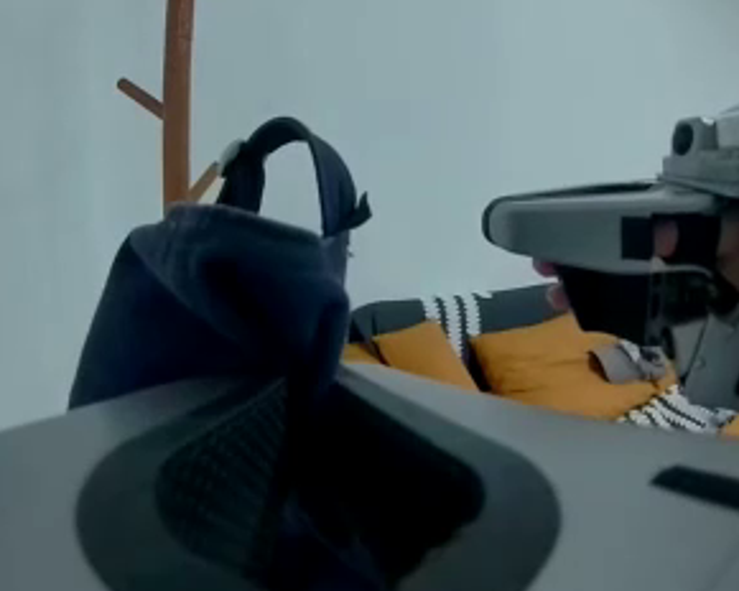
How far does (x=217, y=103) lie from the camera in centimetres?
77.8

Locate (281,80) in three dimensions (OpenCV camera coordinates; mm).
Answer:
(-203, -512, 805)

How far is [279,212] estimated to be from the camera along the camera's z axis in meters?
0.935

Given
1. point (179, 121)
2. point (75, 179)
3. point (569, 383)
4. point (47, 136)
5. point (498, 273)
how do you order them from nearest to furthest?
point (179, 121) < point (47, 136) < point (75, 179) < point (569, 383) < point (498, 273)

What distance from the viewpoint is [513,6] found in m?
0.920

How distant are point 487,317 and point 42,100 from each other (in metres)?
1.308

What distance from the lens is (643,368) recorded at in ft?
3.401

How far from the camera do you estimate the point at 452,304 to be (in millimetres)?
1159

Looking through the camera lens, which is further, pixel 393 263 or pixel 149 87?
pixel 393 263

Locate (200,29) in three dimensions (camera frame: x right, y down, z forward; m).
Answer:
(-0.389, -0.610, 0.692)

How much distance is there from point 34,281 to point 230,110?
61.7 cm

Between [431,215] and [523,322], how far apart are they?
17.66 inches

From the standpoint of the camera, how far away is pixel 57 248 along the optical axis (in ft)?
2.408

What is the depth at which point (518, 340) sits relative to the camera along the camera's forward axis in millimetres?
1130

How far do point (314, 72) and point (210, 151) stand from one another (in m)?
0.329

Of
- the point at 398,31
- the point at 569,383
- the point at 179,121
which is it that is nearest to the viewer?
the point at 179,121

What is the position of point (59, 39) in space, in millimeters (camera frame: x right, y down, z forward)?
(-692, -539, 556)

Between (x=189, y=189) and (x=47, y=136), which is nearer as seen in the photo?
(x=189, y=189)

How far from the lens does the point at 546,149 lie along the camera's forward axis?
1.128 m

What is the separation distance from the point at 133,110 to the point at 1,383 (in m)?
0.674

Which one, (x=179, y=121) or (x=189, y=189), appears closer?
(x=179, y=121)

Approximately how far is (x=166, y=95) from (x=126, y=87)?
0.233ft

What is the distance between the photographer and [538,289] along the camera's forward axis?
4.152 feet
